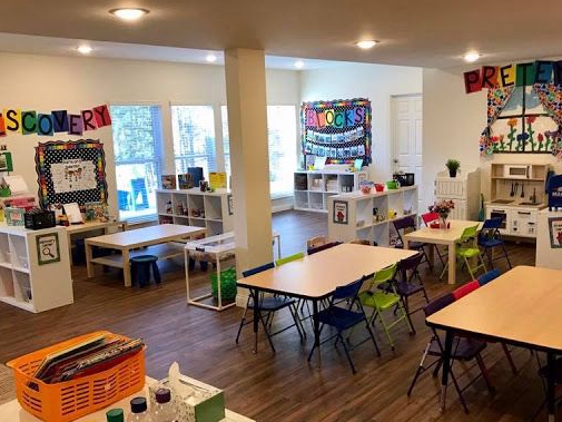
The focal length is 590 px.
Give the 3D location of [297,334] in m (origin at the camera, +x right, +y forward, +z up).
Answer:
(0.16, 5.60, -1.18)

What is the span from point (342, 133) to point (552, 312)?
9411mm

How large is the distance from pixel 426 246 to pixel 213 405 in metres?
7.02

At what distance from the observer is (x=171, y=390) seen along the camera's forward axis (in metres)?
2.03

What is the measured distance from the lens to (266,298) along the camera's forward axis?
18.3 feet

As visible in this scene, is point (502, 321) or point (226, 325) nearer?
point (502, 321)

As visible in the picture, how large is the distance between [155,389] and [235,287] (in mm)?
4630

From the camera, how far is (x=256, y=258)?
653 centimetres

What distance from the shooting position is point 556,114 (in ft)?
28.4

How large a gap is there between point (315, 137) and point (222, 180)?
14.6 ft

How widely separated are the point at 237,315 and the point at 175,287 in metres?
1.51

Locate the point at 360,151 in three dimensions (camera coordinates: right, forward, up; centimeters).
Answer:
(169, 1264, 126)

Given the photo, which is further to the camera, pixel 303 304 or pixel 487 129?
pixel 487 129

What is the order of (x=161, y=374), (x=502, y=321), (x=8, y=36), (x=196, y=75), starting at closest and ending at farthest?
(x=502, y=321), (x=161, y=374), (x=8, y=36), (x=196, y=75)

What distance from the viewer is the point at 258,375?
15.5 feet

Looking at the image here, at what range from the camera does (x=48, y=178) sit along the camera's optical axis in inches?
366

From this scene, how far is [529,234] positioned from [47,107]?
7.52 m

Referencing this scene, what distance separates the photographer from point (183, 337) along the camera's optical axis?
222 inches

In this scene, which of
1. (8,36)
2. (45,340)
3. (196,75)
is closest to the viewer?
(45,340)

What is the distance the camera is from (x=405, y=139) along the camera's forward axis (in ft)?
39.6

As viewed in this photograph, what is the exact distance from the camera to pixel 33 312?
6684mm

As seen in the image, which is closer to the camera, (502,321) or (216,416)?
(216,416)

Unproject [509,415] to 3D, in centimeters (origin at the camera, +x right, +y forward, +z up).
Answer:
(153, 392, -138)
